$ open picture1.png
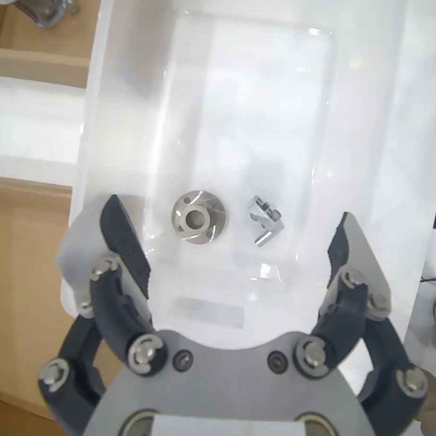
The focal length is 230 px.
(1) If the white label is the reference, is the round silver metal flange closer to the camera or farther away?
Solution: farther
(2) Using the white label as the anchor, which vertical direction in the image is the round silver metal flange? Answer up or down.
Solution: up
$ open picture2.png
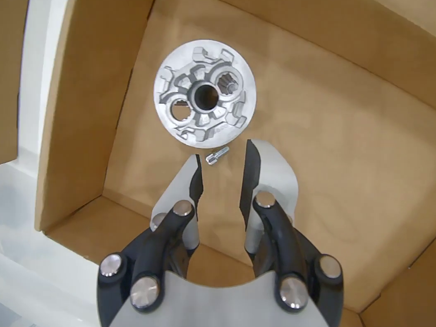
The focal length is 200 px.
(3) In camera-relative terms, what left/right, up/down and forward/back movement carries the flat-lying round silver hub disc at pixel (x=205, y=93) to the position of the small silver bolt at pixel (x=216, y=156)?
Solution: right: 2 mm; down: 39 mm; forward: 61 mm
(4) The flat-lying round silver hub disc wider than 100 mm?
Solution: no
